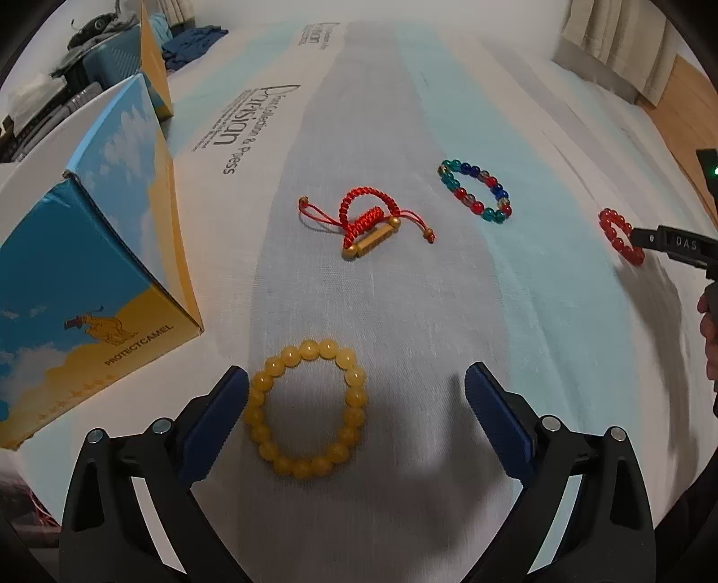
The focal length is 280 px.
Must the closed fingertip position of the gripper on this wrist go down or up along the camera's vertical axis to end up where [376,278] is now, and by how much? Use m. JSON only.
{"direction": "up", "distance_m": 0.044}

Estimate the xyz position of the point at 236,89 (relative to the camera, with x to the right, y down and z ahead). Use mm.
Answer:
(-208, -355, 346)

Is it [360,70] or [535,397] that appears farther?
[360,70]

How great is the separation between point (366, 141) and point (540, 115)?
396 mm

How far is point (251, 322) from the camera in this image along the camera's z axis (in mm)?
145

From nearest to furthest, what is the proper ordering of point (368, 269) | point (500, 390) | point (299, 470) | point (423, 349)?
point (500, 390) → point (299, 470) → point (423, 349) → point (368, 269)

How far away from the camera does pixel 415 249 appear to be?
0.170 m

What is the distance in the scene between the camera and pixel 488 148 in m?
0.247

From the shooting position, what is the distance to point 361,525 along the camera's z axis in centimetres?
9.7

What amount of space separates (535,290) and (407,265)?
0.093 meters

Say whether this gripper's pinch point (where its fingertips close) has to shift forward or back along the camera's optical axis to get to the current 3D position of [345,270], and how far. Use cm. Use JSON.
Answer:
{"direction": "forward", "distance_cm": 3.0}

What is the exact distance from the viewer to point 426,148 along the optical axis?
0.769 ft

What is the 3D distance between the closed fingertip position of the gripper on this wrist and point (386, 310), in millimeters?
37

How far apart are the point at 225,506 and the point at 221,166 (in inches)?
10.45

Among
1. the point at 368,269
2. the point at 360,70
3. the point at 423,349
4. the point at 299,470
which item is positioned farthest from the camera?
the point at 360,70

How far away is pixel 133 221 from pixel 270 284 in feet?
0.285

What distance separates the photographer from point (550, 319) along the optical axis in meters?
0.150

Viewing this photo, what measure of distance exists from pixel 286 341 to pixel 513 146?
1.057ft

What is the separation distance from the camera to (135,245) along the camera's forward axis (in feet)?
0.275

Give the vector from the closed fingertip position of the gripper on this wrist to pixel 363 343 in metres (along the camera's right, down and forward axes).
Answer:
(0.004, -0.009, 0.010)

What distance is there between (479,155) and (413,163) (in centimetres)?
8.2

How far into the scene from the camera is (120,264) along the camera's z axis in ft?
0.251

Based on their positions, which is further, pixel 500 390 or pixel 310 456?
pixel 310 456

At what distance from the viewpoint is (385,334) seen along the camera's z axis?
14.3 centimetres

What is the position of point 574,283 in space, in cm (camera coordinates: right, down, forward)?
(16.9, -0.9, 16.4)

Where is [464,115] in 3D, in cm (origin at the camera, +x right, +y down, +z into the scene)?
(14.4, -23.9, 29.0)

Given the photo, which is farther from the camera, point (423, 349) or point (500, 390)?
point (423, 349)
